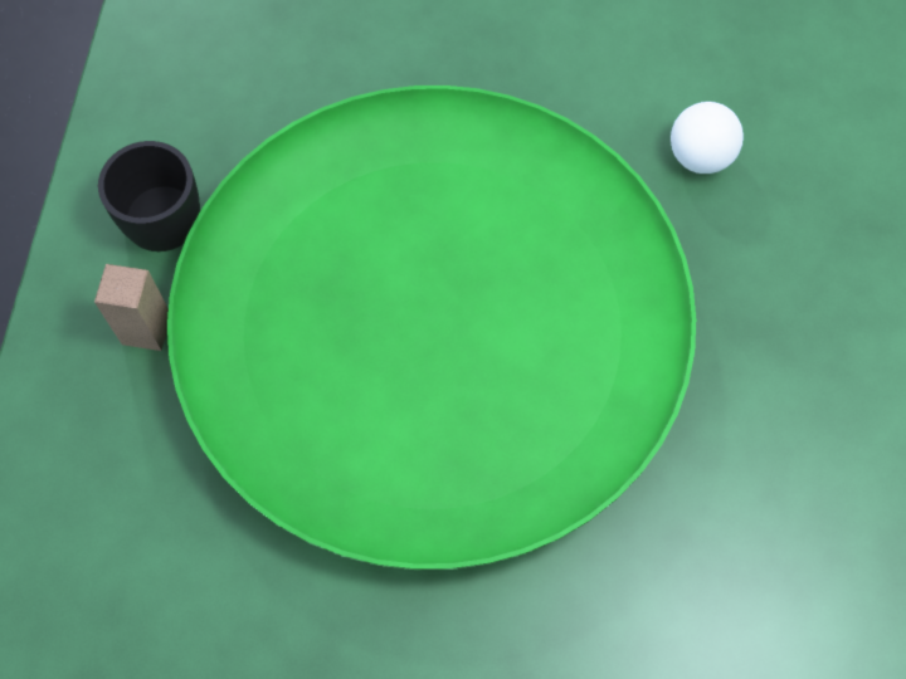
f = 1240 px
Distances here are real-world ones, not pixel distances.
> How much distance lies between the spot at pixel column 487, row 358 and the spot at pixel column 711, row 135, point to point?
174mm.
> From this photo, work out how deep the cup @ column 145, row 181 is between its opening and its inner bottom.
38mm.
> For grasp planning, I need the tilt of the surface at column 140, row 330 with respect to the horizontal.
90°.
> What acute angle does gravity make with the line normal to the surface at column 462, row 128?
24°.
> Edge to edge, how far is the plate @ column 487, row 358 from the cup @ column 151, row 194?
5mm.
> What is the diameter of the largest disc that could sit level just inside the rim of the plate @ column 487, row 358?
271mm.
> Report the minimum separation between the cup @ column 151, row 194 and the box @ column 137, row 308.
32mm.
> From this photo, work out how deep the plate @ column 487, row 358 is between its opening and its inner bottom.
25mm.
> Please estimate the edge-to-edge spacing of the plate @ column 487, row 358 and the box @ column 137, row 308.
5mm.
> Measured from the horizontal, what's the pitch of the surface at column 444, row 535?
21°.
